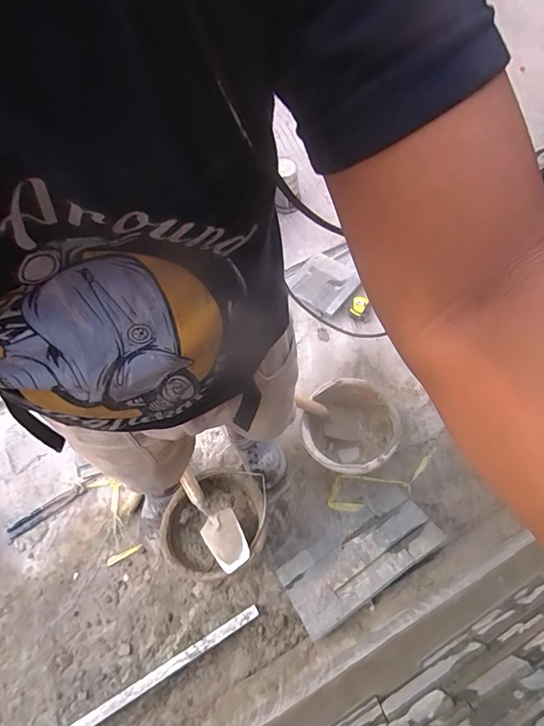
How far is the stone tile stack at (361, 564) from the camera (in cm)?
107.8
